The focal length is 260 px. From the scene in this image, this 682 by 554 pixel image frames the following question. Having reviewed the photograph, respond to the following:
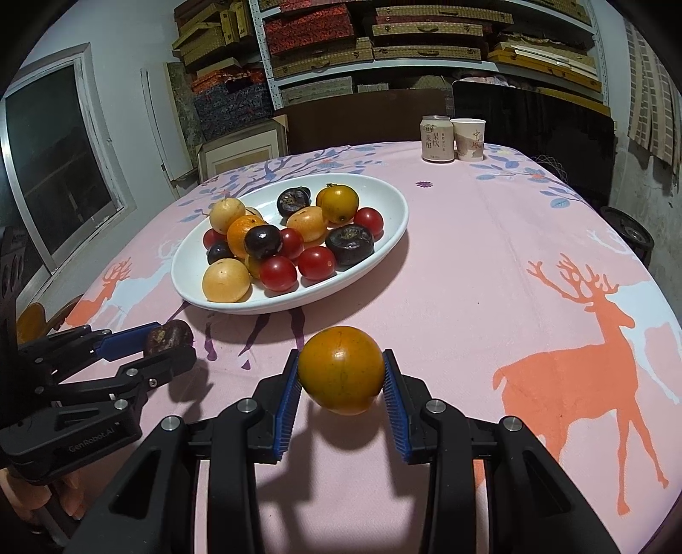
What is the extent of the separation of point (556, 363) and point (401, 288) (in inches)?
5.31

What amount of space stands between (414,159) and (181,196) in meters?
1.51

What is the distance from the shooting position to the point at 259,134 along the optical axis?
121.0cm

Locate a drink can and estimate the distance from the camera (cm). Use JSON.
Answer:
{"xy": [436, 139], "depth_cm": 40.5}

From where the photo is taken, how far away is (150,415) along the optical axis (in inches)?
5.79

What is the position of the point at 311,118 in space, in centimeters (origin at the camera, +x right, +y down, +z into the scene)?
(-16.2, -90.2, 115.4)

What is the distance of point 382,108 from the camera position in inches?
41.72

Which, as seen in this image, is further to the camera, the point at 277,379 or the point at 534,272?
the point at 534,272

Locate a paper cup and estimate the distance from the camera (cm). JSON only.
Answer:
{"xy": [469, 139], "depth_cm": 39.5}

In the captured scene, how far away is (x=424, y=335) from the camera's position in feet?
0.56

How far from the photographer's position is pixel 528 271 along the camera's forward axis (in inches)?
7.55

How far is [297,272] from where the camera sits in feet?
0.76

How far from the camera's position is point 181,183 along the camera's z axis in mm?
1333

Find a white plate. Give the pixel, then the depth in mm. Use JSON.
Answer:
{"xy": [382, 200], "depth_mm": 284}

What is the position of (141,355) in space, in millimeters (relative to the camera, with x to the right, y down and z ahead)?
(-197, 63, 196)

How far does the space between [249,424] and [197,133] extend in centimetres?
193.3

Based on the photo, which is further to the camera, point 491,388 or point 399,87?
point 399,87

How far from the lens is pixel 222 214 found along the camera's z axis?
0.808ft

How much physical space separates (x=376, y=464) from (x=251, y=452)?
3.16 inches

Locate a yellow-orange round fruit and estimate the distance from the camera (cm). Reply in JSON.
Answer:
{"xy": [341, 368], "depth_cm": 9.5}

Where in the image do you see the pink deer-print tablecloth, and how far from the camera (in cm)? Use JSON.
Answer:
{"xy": [489, 276], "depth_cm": 19.9}

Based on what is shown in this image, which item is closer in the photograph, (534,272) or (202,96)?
(534,272)
